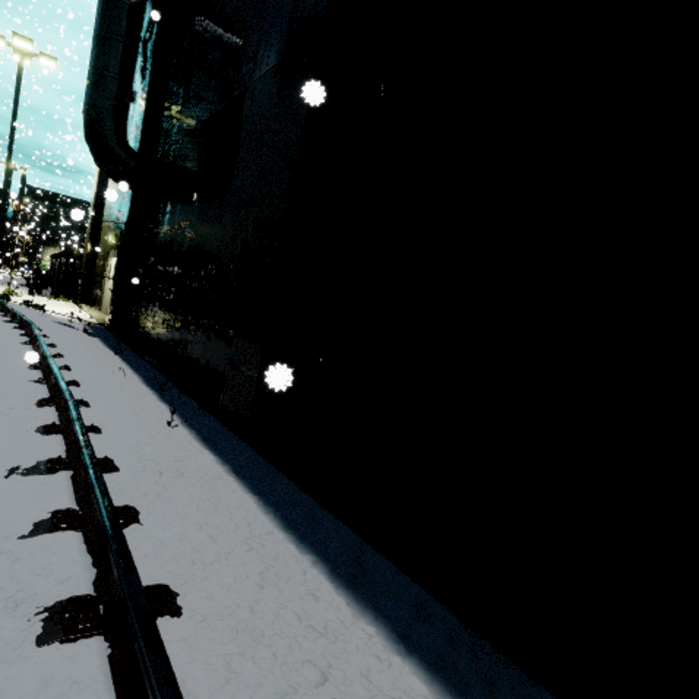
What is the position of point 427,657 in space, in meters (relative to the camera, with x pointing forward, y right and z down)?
(2.23, 0.38, 1.50)

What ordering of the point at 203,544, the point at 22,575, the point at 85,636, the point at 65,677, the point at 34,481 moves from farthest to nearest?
the point at 34,481
the point at 203,544
the point at 22,575
the point at 85,636
the point at 65,677

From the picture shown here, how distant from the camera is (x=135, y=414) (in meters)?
4.93

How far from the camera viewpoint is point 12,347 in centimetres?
702

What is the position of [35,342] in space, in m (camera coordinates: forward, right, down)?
(7.38, -5.10, -0.09)

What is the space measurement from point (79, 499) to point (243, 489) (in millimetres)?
1300

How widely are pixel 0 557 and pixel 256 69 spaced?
7.83m

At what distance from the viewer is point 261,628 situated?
1.99 m

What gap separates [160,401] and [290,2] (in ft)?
19.6

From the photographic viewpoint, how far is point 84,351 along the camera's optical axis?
7999 mm

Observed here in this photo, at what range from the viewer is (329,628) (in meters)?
2.21

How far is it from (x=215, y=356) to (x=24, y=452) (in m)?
4.31

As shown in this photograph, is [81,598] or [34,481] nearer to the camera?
[81,598]

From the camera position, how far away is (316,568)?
9.18ft

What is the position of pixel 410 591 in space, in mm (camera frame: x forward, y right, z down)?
(2784, 360, 1473)

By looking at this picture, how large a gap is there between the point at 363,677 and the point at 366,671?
0.03 meters

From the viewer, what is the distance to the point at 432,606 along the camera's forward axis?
2.68 m

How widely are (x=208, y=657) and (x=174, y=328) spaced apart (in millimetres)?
8716

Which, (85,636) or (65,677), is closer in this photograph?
(65,677)

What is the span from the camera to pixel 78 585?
1.99m

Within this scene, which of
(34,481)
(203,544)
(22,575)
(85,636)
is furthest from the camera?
(34,481)

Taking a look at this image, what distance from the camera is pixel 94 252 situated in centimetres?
2129

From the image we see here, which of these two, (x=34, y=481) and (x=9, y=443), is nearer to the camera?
(x=34, y=481)
